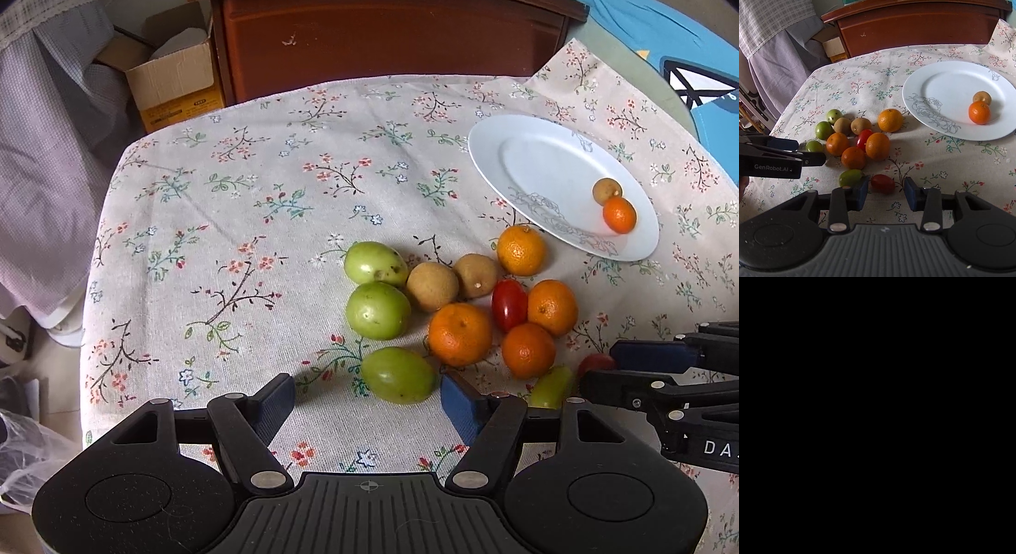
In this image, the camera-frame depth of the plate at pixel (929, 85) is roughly 0.257 m.
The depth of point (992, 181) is 0.137 m.
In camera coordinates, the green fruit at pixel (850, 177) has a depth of 0.170 m.
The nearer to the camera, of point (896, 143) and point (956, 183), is point (956, 183).
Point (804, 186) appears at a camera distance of 0.200 m.
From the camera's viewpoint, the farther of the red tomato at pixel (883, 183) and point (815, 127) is point (815, 127).
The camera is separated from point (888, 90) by 0.285 m.
